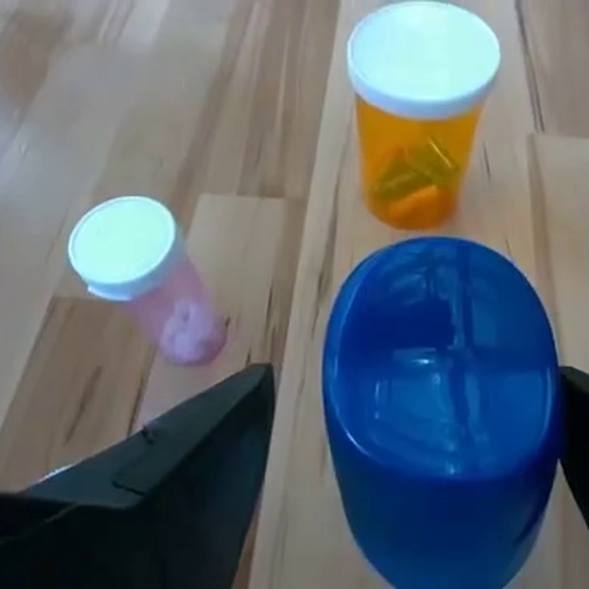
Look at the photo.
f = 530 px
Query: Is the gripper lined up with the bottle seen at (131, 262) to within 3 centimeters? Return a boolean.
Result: False
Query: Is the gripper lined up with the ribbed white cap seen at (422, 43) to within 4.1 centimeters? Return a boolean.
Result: False
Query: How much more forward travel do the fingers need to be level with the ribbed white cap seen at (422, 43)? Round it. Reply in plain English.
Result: About 8 centimeters along the axis.
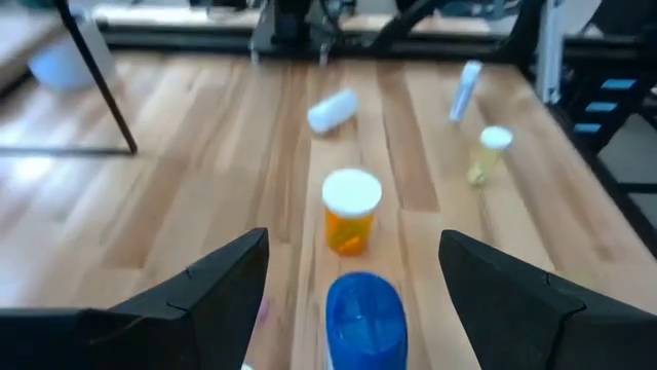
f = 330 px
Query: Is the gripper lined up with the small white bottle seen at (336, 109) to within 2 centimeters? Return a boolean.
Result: True
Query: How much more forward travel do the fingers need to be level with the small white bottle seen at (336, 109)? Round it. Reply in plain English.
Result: About 31 centimeters along the axis.
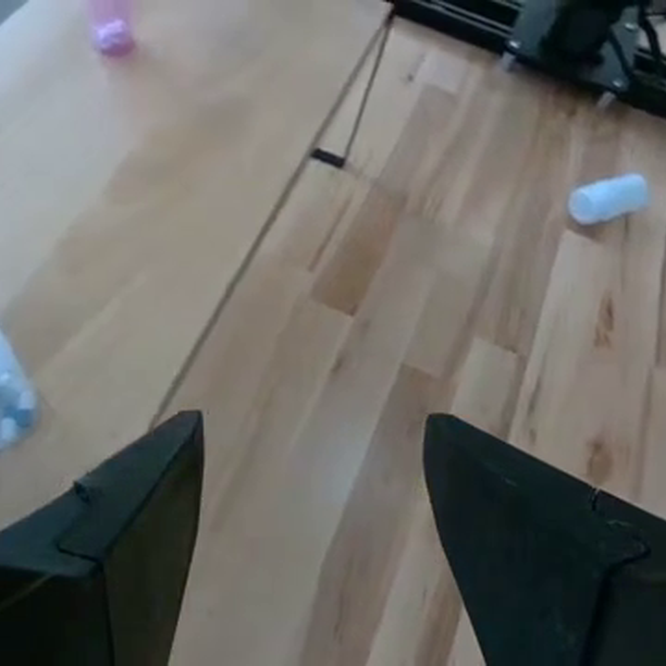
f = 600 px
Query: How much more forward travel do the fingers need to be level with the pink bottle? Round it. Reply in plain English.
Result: About 28 centimeters along the axis.
